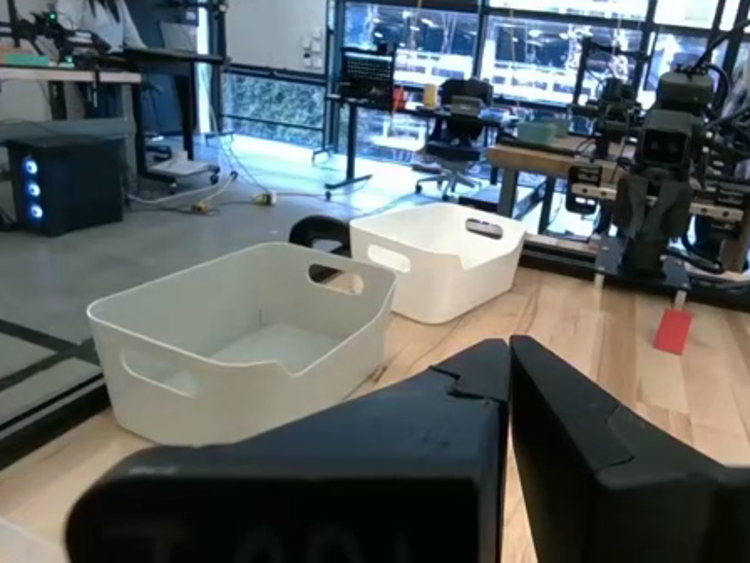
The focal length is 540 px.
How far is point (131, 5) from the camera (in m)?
3.512
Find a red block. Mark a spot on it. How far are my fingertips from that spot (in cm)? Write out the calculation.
Where the fingertips would meet: at (506, 361), depth ≈ 11.0 cm
Red block: at (672, 337), depth ≈ 57.5 cm
Forward = object depth − fingertip depth = 57.5 − 11.0 = 46.5 cm
Right of the fingertips ≈ 22.0 cm
Down from the fingertips ≈ 5.6 cm
Straight-line distance = √(forward² + right² + down²) = √(46.5² + 22.0² + 5.6²) = 51.7 cm
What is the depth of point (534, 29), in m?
4.182
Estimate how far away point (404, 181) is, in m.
4.561
